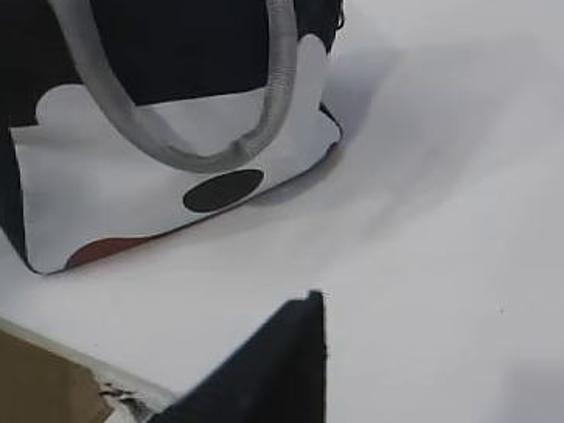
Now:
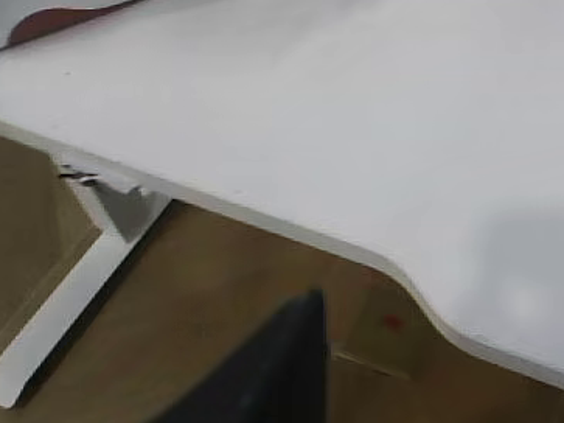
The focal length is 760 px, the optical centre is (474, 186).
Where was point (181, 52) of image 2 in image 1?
[217, 278]
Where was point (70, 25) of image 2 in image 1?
[119, 251]
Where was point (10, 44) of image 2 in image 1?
[65, 268]
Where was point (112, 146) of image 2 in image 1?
[148, 371]
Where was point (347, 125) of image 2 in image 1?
[363, 352]
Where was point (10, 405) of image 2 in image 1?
out of view
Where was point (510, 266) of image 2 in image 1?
out of view
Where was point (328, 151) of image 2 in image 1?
[345, 378]
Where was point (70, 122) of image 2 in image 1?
[112, 346]
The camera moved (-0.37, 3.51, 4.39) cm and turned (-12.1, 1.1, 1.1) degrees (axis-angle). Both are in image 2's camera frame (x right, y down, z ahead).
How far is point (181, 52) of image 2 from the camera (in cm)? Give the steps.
Match in image 1: (217, 278)
Lens distortion: small
Corrected for the turn = (217, 278) rotated by (12.1, -1.1, -1.1) degrees = (202, 122)
Shift in y = 122 - 52 = 70 px
Pixels from centre = 122 - 186 = -64 px
Depth = (focal length * move down - pixels from centre * move ahead) / shift = (760 * 3.51 - (-64) * 4.39) / 70 = (2667.6 - (-280.96)) / 70 = 2948.56 / 70 = 42.1 cm
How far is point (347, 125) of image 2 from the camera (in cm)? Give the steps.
Match in image 1: (363, 352)
Lens distortion: small
Corrected for the turn = (363, 352) rotated by (12.1, -1.1, -1.1) degrees = (352, 191)
Shift in y = 191 - 125 = 66 px
Pixels from centre = 191 - 186 = 5 px
Depth = (focal length * move down - pixels from centre * move ahead) / shift = (760 * 3.51 - 5 * 4.39) / 66 = (2667.6 - 21.95) / 66 = 2645.65 / 66 = 40.1 cm
